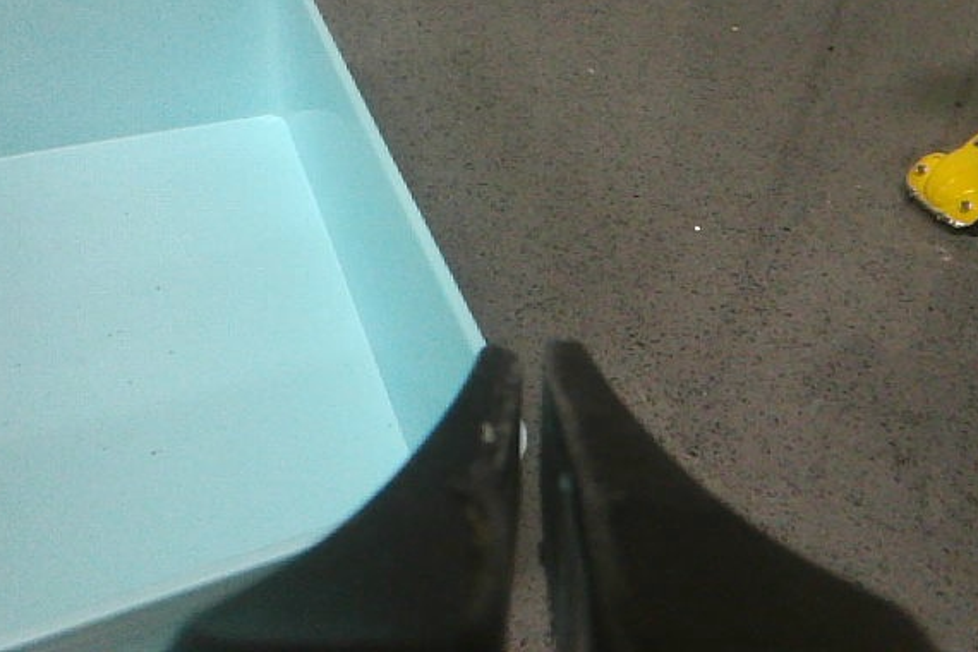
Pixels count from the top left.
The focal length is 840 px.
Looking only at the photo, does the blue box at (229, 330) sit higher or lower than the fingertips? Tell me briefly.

The blue box at (229, 330) is higher in the photo.

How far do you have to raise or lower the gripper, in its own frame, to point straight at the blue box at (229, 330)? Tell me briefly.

Go 10.1 centimetres down.

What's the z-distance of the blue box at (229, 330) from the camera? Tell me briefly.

The camera is 35.5 centimetres from the blue box.

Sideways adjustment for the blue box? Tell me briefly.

Should be 12.2 centimetres to the left.

